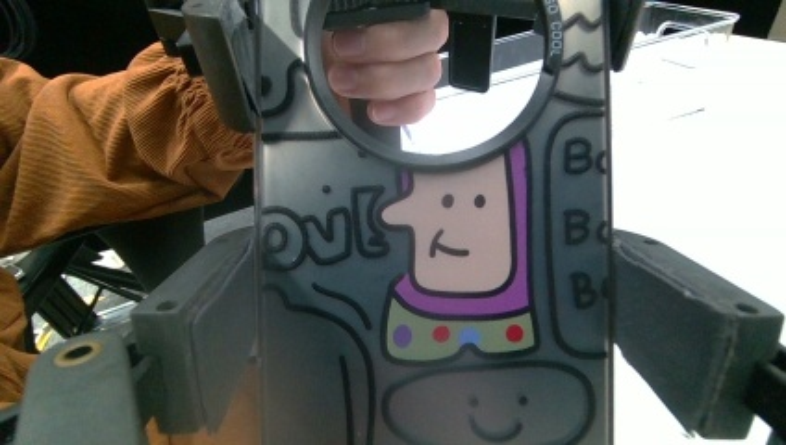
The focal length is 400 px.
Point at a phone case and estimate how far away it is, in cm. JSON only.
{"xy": [434, 299], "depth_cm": 7.6}
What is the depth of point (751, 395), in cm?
6.2
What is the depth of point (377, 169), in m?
0.076
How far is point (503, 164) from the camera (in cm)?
7.5
